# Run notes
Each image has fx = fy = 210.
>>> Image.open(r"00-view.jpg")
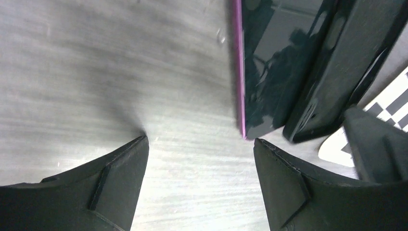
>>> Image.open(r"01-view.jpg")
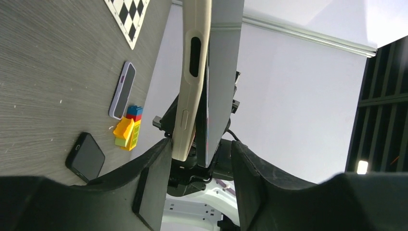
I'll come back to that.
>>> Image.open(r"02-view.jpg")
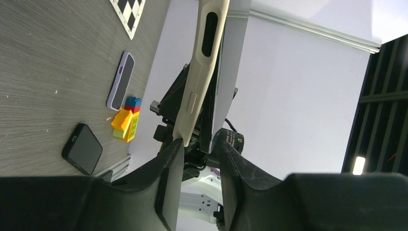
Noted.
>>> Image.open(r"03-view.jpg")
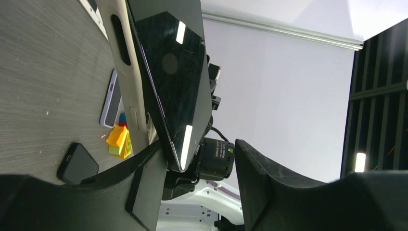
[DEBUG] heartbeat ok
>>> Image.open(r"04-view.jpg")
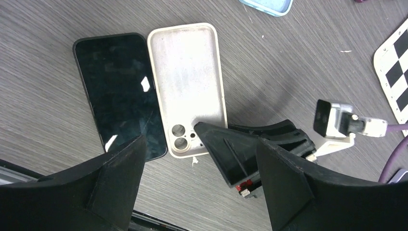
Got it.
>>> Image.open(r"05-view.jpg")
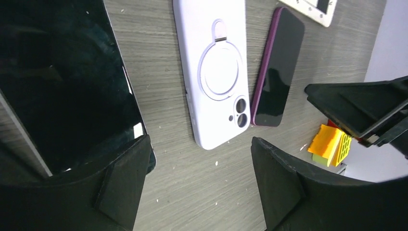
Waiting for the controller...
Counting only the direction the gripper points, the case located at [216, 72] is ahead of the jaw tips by 0.08 meters.
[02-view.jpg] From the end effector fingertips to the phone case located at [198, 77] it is 0.06 meters.
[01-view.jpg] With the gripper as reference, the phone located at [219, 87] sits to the right.
